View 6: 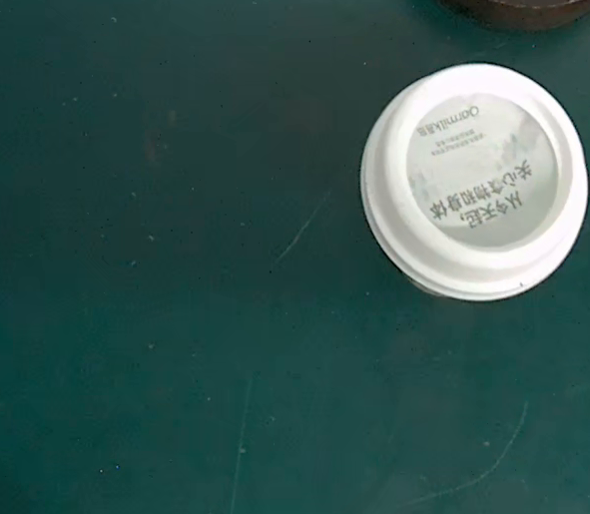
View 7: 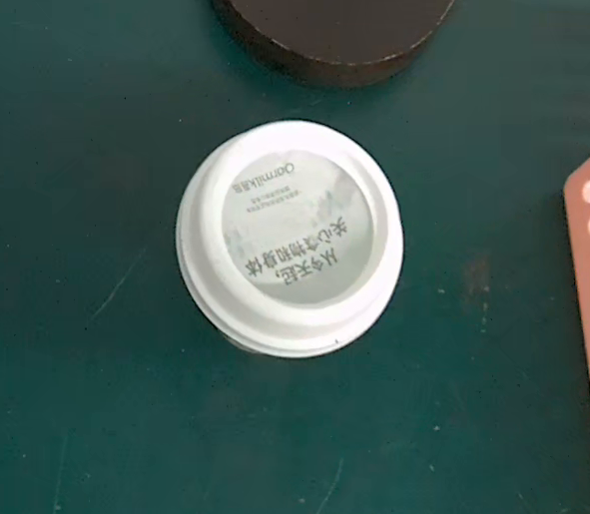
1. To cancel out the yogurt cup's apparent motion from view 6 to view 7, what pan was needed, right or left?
left
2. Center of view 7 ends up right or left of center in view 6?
right
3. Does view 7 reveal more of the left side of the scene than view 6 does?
no
